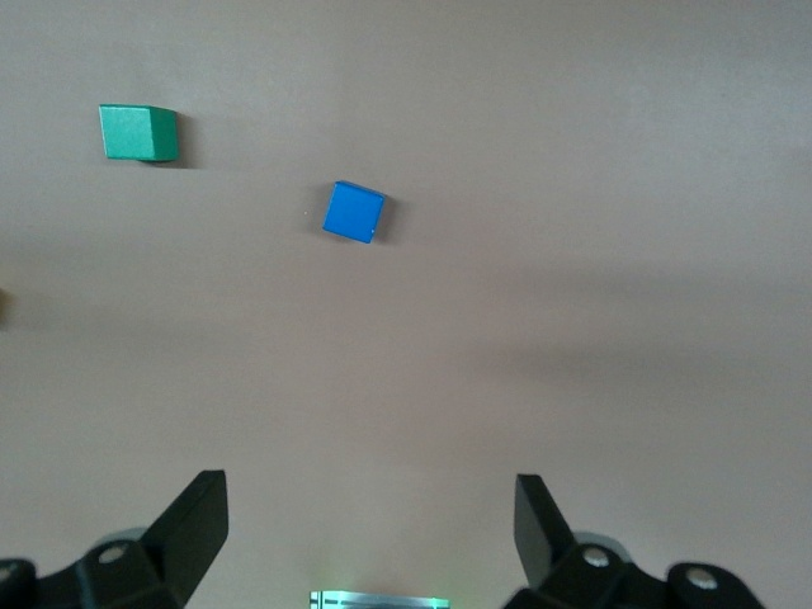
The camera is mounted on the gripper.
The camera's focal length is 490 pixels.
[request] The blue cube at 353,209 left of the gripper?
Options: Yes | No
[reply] Yes
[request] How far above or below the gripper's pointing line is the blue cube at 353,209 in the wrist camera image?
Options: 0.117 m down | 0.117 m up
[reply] 0.117 m up
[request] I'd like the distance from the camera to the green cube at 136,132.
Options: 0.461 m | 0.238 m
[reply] 0.461 m
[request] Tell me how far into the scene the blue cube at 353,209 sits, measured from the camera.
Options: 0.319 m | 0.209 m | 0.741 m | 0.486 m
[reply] 0.486 m
